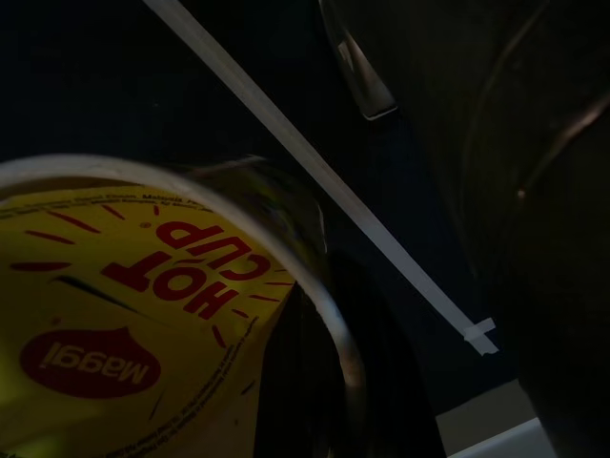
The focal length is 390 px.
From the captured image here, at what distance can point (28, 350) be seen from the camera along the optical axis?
0.08 meters

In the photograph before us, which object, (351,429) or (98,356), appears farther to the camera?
(98,356)

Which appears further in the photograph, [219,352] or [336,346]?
[219,352]

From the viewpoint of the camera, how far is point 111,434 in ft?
0.28

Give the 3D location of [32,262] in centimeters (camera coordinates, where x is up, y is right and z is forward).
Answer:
(-0.8, -5.7, 7.9)

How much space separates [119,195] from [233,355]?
0.06 meters

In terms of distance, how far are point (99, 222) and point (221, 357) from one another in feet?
0.18

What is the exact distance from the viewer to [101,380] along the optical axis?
9.0cm

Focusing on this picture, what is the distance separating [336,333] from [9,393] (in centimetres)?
6.8

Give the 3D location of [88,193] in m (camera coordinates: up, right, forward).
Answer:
(0.006, -0.040, 0.069)

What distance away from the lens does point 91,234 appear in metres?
0.08

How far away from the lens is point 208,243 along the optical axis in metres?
0.11

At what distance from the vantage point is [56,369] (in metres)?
0.08

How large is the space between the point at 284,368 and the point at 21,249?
2.25 inches

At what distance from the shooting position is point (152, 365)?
0.334ft

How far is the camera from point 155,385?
10.1cm

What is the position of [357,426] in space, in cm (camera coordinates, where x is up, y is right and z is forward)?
(-3.2, 0.8, 6.1)

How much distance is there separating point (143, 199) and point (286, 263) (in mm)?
41

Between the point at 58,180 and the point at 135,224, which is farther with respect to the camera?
the point at 135,224

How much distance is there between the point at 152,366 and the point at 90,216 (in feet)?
0.15

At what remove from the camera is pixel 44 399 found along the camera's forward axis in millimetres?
80
